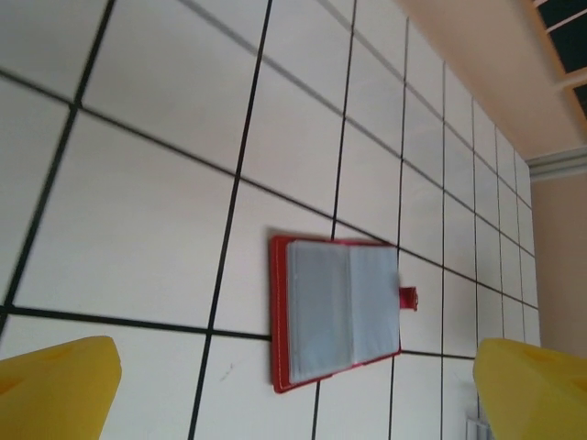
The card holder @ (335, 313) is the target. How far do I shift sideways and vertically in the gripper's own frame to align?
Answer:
1.2 inches to the right and 4.4 inches down
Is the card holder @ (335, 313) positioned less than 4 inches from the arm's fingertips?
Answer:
nope
